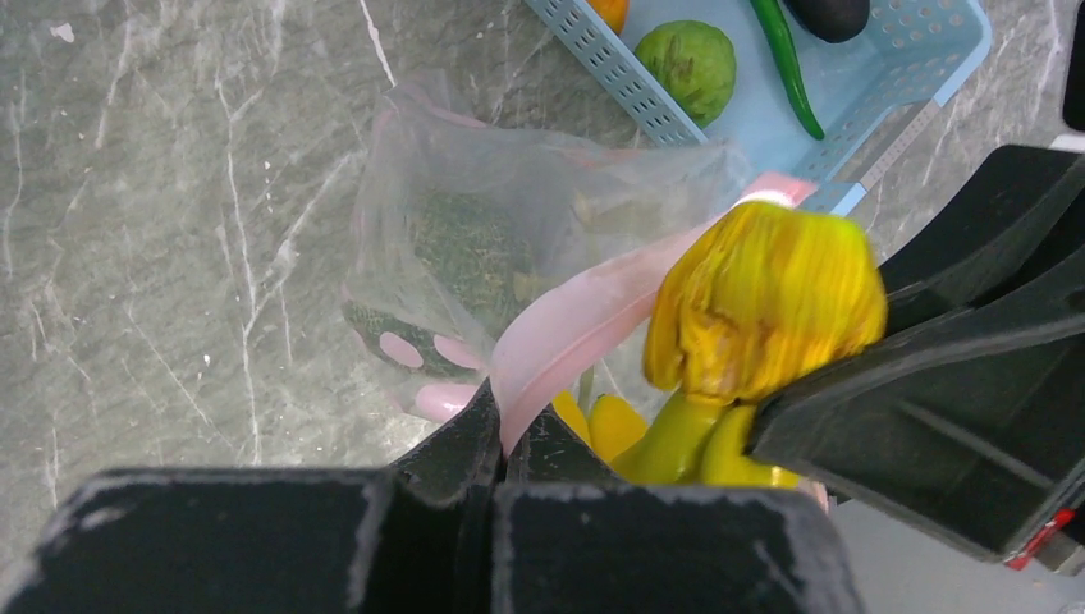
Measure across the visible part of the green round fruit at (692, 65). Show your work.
Physical span ≈ 5.3 cm
Opposite edges: (665, 90), (726, 36)
Apparent span = sqrt((726 - 665)^2 + (90 - 36)^2) = 81 px
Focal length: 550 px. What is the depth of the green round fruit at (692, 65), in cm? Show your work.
Depth = focal length * physical span / apparent span = 550 * 5.3 / 81 = 36.0 cm
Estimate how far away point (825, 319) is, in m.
0.113
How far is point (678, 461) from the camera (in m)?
0.123
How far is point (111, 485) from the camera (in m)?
0.034
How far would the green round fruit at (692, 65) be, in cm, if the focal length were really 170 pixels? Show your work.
Depth = focal length * physical span / apparent span = 170 * 5.3 / 81 = 11.1 cm
